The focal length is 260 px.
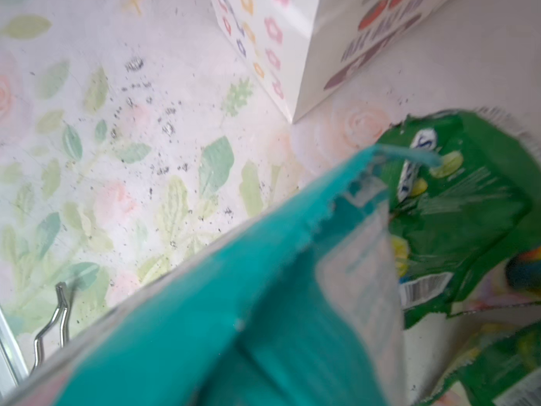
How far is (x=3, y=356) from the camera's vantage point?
21.6 centimetres

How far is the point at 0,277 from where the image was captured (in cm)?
22.1

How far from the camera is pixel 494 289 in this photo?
0.181m

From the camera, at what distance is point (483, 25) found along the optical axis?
0.237 metres

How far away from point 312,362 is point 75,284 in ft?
0.834

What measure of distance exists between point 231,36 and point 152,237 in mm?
178

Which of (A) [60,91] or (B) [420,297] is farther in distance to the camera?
(A) [60,91]

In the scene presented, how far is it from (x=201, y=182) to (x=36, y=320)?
21.0 centimetres

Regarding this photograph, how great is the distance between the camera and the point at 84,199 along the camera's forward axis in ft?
0.743

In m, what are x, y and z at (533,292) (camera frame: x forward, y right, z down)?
(0.186, 0.155, 0.051)

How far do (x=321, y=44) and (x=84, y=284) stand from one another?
0.265m

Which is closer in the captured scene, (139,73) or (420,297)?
(420,297)

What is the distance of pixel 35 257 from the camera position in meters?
0.223

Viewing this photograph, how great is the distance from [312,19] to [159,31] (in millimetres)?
186

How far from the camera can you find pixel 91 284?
222mm

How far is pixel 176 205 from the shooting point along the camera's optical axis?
22.7 centimetres

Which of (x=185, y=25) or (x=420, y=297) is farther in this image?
(x=185, y=25)

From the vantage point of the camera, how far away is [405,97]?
0.233 meters

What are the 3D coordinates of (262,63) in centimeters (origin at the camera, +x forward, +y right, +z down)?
(19.9, -0.8, -9.7)

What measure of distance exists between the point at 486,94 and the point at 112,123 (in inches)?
12.37

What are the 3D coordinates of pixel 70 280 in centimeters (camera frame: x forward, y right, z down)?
(22.2, -19.5, 7.0)
